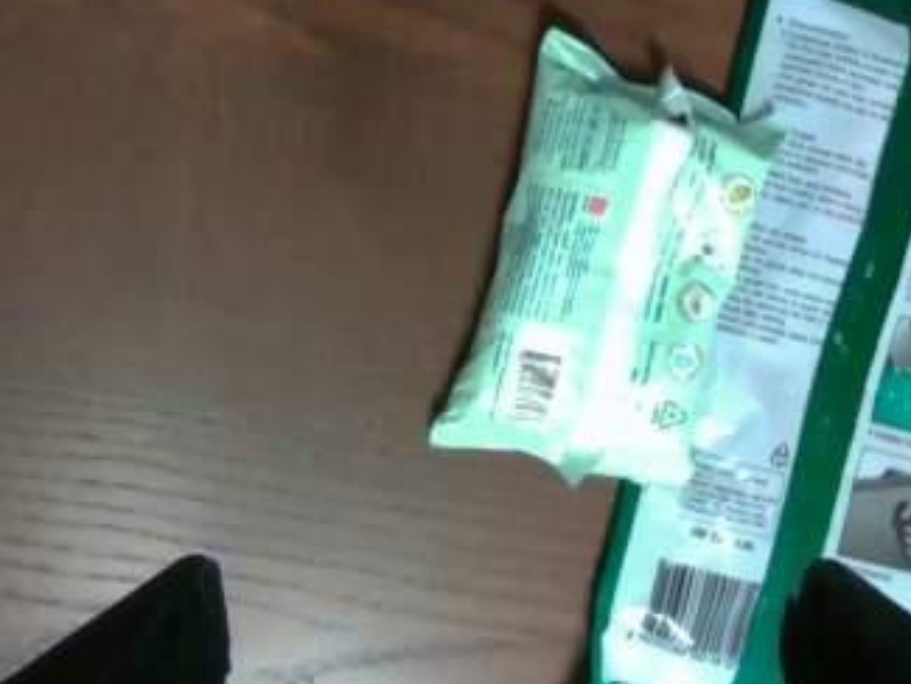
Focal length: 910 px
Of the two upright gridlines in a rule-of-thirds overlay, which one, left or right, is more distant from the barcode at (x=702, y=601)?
Left
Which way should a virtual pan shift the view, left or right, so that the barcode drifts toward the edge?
Left
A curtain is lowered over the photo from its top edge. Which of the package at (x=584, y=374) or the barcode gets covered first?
The package
